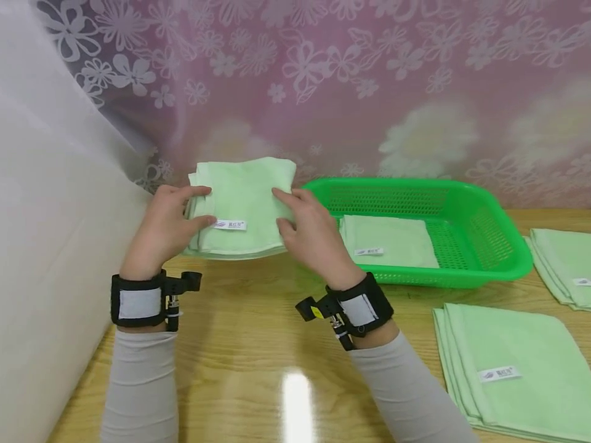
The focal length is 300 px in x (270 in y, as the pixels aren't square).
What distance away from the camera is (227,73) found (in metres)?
0.443

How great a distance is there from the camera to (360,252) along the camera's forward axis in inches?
23.10

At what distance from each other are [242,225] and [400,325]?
0.316m

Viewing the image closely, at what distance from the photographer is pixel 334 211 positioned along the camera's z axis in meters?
0.692

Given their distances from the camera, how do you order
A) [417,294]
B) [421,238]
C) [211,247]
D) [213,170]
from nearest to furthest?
[211,247] < [213,170] < [417,294] < [421,238]

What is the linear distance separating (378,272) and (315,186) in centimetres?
25.6

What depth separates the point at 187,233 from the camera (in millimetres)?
356

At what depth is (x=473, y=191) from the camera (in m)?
0.605

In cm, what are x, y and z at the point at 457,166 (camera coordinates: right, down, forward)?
(32.7, -12.3, 62.2)

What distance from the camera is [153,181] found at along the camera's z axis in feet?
2.039

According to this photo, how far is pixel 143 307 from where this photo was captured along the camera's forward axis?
297 millimetres

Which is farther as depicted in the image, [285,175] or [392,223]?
[392,223]

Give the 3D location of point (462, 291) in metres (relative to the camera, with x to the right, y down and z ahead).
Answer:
(0.295, 0.138, 0.544)

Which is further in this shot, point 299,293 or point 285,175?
point 299,293

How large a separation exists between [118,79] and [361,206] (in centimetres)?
52.9

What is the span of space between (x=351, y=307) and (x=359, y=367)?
0.086m

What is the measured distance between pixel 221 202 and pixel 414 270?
1.117 ft

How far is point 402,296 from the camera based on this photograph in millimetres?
537

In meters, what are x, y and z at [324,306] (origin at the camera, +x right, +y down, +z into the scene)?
(0.032, 0.106, 0.335)

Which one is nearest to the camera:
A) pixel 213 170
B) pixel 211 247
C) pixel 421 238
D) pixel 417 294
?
pixel 211 247

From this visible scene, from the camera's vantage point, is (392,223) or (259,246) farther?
(392,223)

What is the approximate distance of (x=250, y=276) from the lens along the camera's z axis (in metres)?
0.587

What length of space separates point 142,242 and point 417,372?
1.092ft
